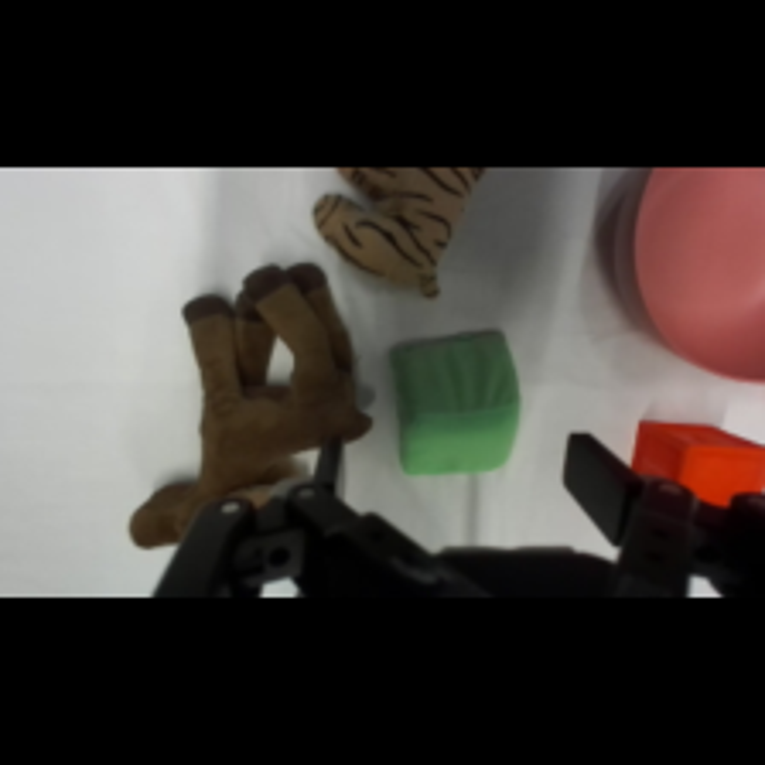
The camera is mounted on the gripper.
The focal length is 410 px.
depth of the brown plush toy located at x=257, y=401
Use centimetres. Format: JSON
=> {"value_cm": 26.9}
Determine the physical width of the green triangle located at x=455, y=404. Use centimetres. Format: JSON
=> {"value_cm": 8.2}
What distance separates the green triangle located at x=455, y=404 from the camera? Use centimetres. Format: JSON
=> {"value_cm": 28.1}
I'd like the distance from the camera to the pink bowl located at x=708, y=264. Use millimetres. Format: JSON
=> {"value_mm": 286}
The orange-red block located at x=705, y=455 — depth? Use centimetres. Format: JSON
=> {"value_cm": 27.2}
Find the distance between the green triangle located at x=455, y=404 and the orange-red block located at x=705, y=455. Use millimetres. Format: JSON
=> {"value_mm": 166}
